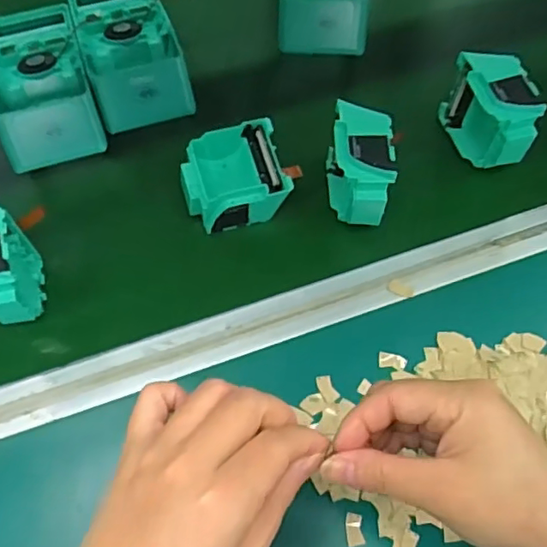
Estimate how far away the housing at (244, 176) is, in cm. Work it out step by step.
Edge pixels: (187, 207), (291, 178)
True size ≈ 9.0 cm
Apparent size = √((291 - 187)² + (207 - 178)²) = 108 px
Focal length ≈ 580 px
Depth = focal length × true size / apparent size = 580 × 9.0 / 108 = 48.3 cm
